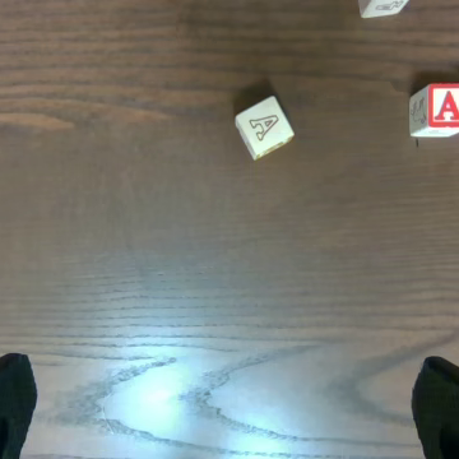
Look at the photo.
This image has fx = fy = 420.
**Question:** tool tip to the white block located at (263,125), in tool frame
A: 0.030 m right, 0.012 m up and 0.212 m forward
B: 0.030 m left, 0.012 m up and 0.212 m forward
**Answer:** A

